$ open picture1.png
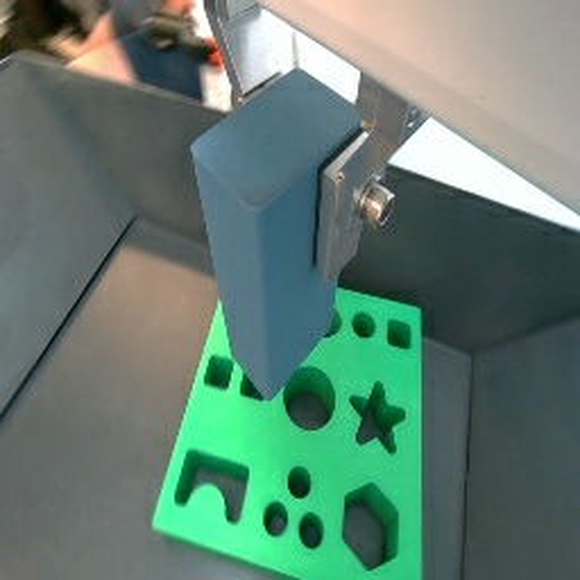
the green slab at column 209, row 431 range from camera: 34 cm
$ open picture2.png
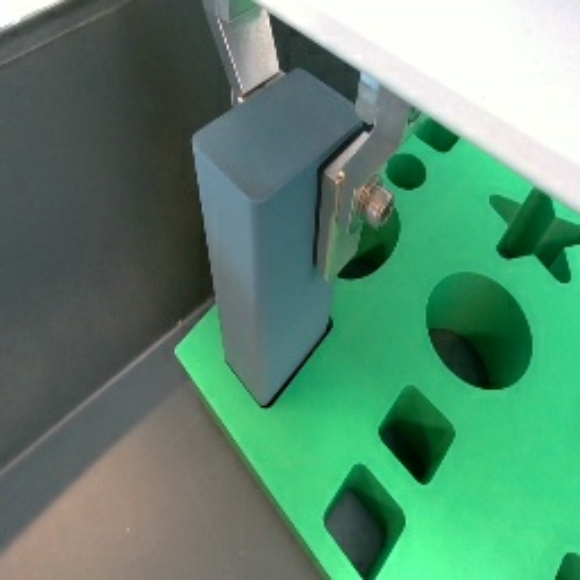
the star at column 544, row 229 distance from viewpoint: 22 cm
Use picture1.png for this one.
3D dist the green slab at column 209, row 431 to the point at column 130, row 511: 11 cm
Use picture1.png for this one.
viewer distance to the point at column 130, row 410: 40 cm
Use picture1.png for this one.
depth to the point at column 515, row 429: 35 cm
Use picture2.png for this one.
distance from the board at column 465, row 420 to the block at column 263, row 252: 12 cm
